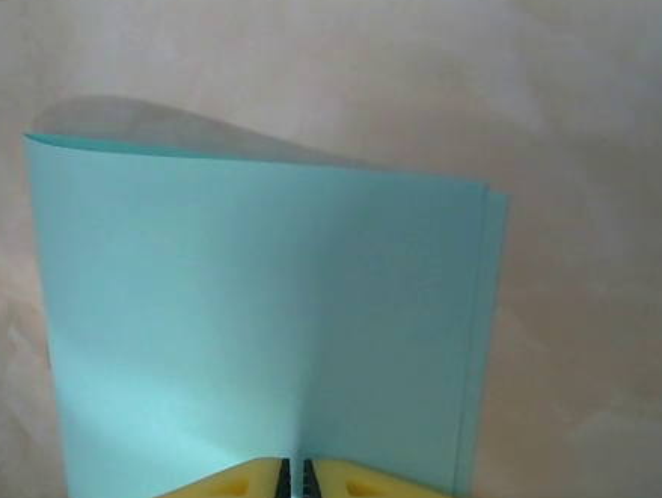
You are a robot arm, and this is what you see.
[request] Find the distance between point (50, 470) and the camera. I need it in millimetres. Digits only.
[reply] 148
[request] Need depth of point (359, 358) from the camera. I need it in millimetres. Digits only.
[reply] 82
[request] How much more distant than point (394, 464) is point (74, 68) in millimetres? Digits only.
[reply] 22
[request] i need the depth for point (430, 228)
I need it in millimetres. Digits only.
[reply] 72
